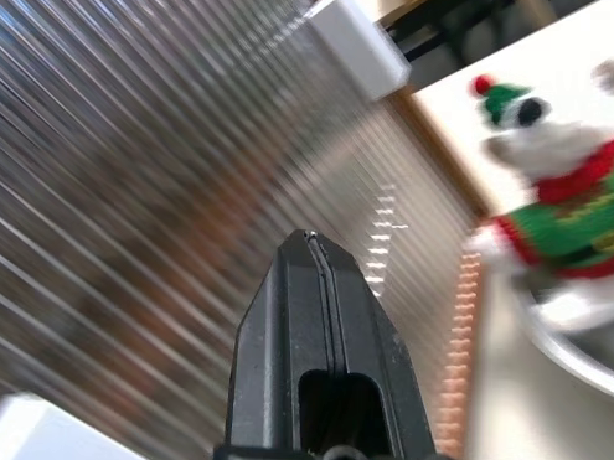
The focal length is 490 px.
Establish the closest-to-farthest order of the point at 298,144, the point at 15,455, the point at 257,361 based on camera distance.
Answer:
the point at 257,361 → the point at 15,455 → the point at 298,144

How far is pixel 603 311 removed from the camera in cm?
23.4

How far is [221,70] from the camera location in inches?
7.74

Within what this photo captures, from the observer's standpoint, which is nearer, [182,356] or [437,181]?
[182,356]

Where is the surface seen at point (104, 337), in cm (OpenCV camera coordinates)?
(-5.5, 2.9, 13.0)

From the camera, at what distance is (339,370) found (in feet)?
0.23

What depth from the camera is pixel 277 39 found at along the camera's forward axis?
0.23 meters

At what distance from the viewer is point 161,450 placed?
0.13 metres

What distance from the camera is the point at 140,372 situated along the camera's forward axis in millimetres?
134

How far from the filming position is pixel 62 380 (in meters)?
0.12

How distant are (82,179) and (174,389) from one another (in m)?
0.07

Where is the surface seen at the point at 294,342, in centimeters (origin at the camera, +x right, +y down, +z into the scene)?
(-0.2, 1.6, 7.0)

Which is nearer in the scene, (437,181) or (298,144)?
(298,144)

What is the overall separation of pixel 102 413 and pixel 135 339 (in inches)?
0.83

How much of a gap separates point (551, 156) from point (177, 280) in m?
0.19

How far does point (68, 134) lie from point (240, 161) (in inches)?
2.64

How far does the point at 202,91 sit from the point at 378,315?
13.4 centimetres

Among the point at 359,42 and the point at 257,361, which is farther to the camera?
the point at 359,42

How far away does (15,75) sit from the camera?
134 mm

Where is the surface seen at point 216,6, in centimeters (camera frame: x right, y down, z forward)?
(-3.9, -9.7, 20.5)

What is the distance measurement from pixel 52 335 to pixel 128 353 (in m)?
0.02

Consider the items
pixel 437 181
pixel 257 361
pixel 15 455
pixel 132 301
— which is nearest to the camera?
pixel 257 361

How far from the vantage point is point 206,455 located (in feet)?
0.46
